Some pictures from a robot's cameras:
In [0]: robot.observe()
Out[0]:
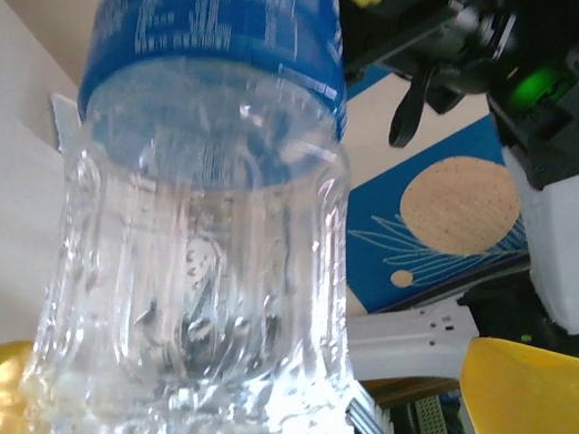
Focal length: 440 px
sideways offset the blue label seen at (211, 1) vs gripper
0.9 centimetres to the left.
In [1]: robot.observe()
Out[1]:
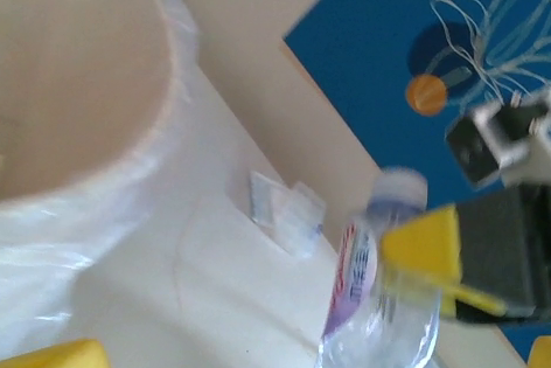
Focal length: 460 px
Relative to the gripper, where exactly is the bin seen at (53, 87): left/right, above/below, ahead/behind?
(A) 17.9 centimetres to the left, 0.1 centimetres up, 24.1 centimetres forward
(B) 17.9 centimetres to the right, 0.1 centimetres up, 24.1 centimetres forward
A
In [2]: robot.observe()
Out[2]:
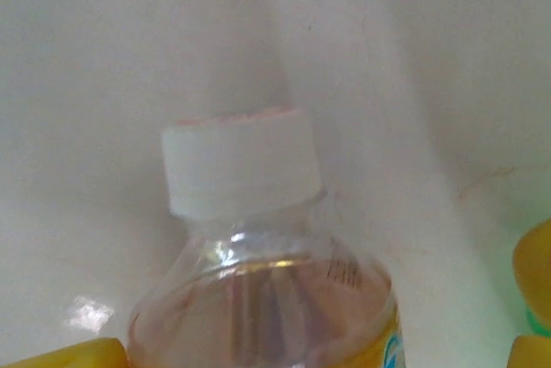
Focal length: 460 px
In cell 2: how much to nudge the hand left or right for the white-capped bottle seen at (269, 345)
0.9 centimetres to the left.
